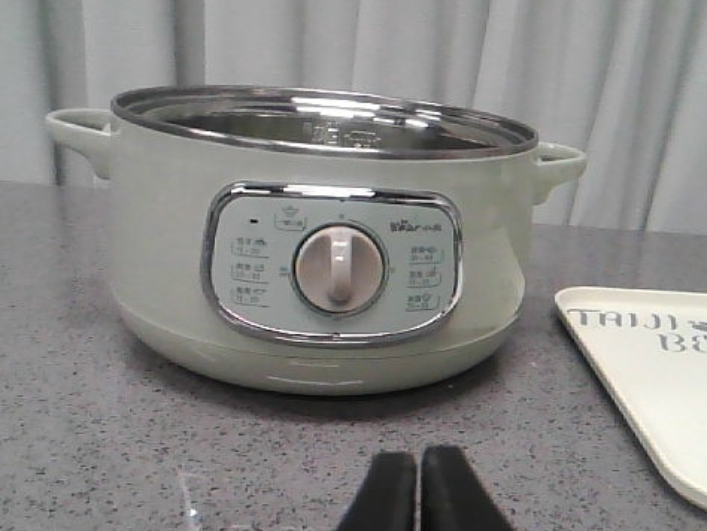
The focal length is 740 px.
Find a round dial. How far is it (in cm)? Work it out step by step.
Location: (337, 263)
Edge pixels: (308, 237), (371, 301)
Span in pixels = sqrt((371 - 308)^2 + (301 - 237)^2) = 90 px
Physical span: about 4.0 cm
Distance = focal length * physical span / span in pixels = 740 * 4.0 / 90 = 32.9 cm
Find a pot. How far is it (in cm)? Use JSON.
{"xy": [315, 240], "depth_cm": 31.8}
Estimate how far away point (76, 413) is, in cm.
35.3
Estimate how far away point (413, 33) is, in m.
0.723
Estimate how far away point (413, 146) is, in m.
0.518
